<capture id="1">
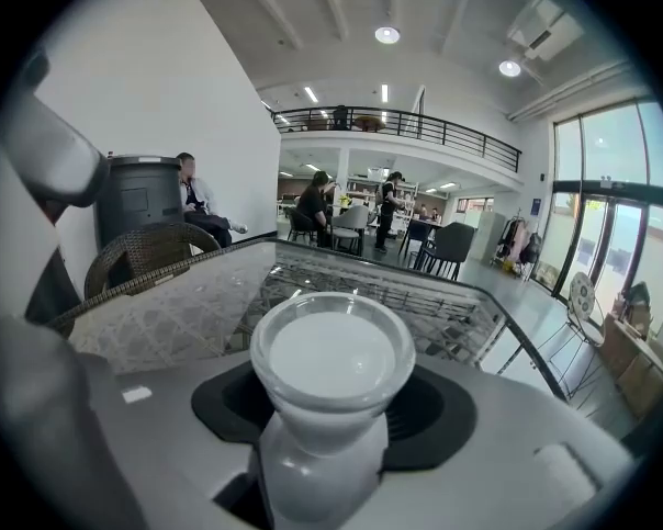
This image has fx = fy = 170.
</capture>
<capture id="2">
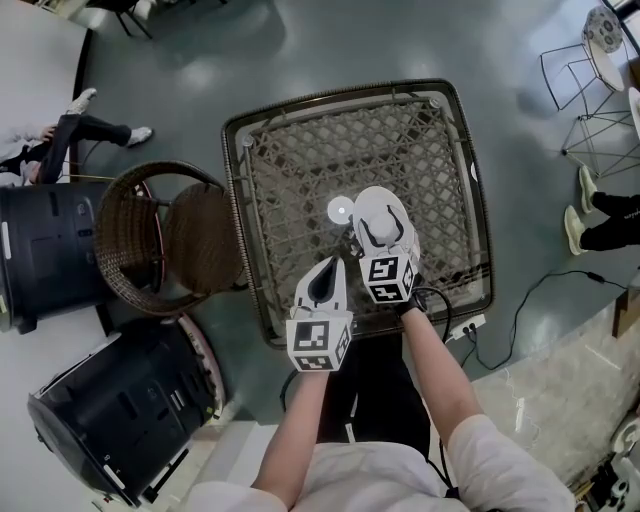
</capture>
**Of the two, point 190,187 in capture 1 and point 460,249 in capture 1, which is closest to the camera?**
point 190,187 in capture 1

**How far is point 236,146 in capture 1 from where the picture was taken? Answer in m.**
1.6

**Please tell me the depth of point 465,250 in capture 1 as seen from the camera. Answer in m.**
1.3

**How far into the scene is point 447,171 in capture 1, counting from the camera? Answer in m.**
3.7

